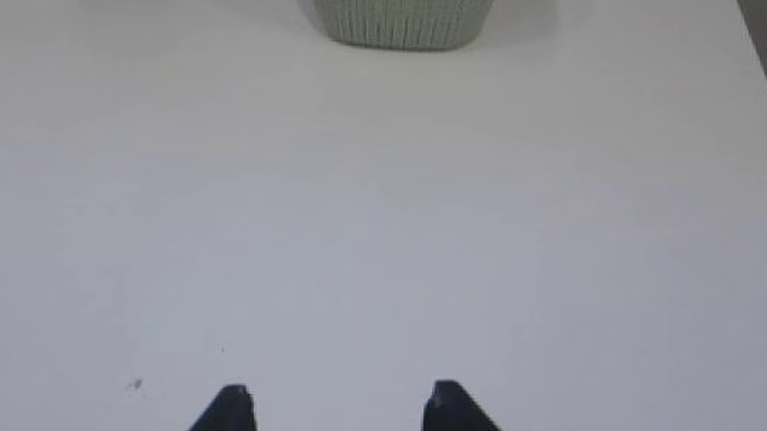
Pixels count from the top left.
Reaching the pen holder at 426,4 means the fingers travel 73 mm to the right, 30 mm up and 418 mm forward.
